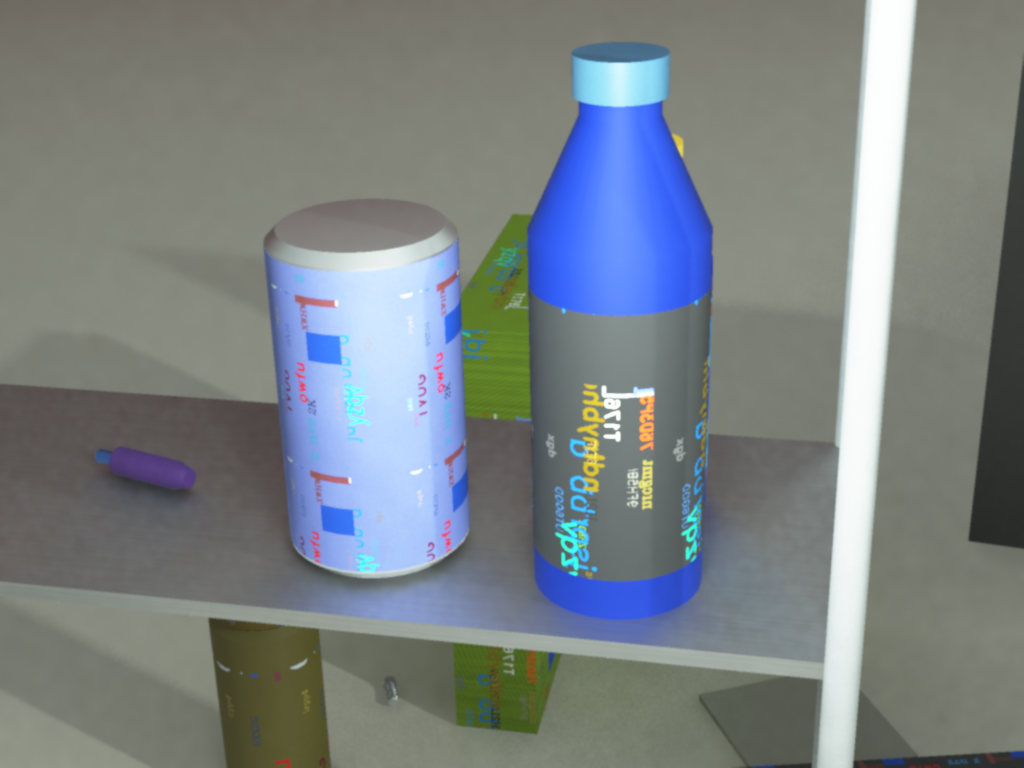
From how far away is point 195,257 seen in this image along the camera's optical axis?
1817 mm

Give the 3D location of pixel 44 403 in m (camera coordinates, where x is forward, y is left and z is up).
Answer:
(0.688, 0.209, -0.009)

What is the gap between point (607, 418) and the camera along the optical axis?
19.16 inches

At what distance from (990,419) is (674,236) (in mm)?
588

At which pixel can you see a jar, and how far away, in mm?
(270, 694), 866 mm

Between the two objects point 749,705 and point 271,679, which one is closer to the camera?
point 271,679

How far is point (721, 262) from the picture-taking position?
1.758 metres

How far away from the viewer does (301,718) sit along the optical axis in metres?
0.882

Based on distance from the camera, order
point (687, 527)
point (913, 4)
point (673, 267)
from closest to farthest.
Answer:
point (913, 4) → point (673, 267) → point (687, 527)

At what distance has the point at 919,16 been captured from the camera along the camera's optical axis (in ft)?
9.895

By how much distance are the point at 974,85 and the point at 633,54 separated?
2.186 m

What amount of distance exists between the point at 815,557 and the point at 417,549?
0.143 m

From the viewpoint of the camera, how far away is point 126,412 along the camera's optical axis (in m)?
0.677

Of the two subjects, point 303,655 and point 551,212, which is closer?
point 551,212

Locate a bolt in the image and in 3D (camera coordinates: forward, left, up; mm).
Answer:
[390, 689], at (1007, 80, -200)

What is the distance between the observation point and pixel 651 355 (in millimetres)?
478

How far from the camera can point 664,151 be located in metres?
0.469

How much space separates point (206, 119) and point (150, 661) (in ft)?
4.927

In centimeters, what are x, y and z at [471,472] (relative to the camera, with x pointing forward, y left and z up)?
(61.7, 1.6, -3.6)
